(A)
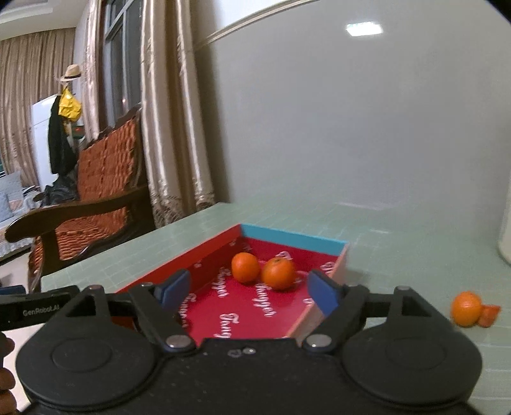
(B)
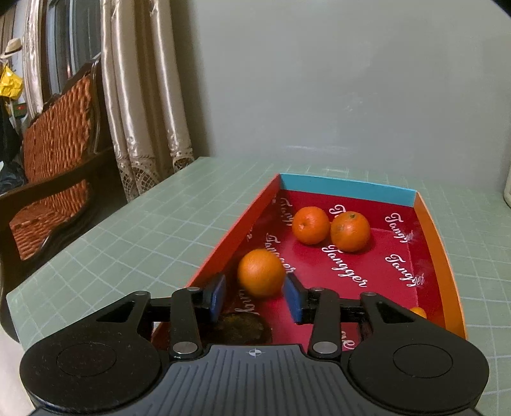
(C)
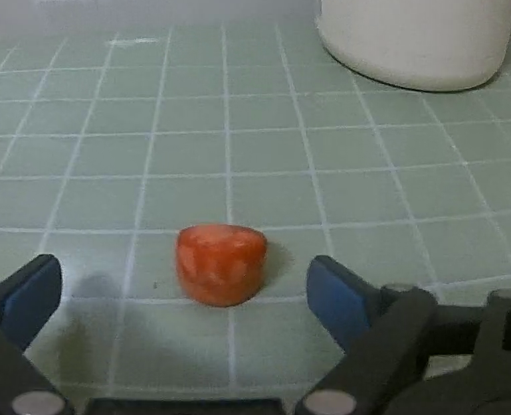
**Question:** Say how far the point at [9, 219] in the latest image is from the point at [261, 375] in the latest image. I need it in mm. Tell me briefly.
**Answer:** Around 122 mm.

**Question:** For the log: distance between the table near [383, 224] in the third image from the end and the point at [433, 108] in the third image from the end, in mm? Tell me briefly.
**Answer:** Around 268 mm.

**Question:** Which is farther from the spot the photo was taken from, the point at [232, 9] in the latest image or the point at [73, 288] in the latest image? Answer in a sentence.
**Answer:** The more distant is the point at [232, 9] in the latest image.

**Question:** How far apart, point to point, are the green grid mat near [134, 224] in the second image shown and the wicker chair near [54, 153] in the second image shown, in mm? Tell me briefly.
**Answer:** Around 867 mm, point to point.

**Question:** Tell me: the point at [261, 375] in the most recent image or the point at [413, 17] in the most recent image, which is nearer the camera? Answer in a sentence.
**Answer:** The point at [261, 375] in the most recent image is closest.

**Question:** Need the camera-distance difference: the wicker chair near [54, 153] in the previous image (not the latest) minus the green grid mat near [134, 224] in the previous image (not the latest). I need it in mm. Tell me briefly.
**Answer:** By about 420 mm.

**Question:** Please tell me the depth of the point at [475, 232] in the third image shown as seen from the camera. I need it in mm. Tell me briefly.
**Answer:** Approximately 188 mm.

